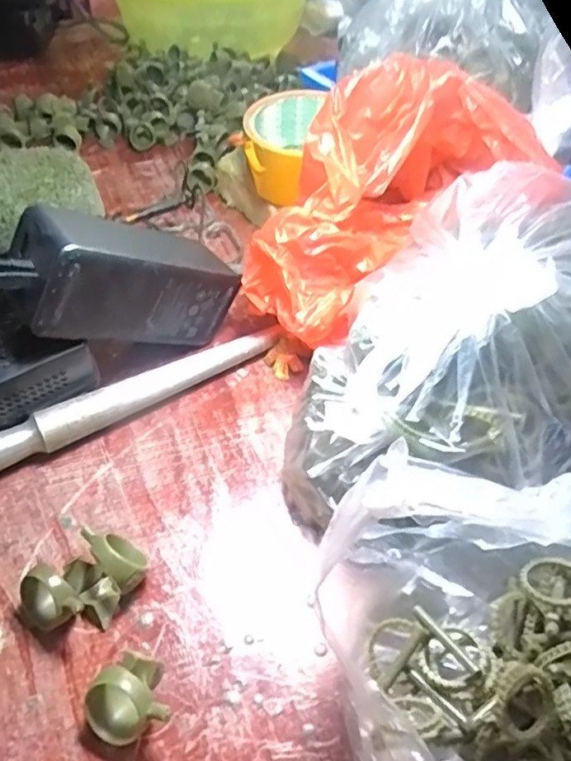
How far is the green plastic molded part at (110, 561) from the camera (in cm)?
27.9
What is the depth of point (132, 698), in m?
0.228
